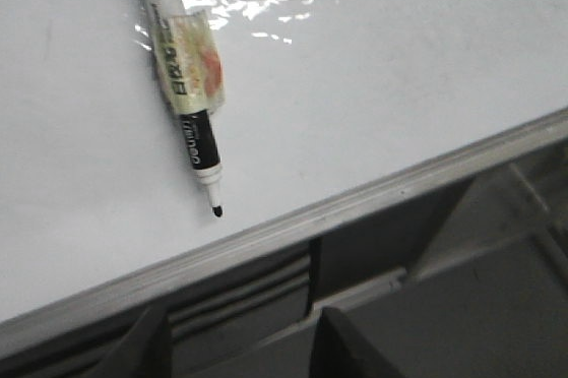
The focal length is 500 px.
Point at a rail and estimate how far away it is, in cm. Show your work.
Location: (334, 208)
Opposite edges: (237, 234), (247, 261)
Size in the image = √((247 − 237)² + (261 − 234)²) = 29 px
Physical size ≈ 1.7 cm
Distance = focal length × physical size ÷ size in the image = 500 × 1.7 ÷ 29 = 29.3 cm
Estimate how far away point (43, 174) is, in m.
0.25
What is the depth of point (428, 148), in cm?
29.8
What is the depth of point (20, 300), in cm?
27.0
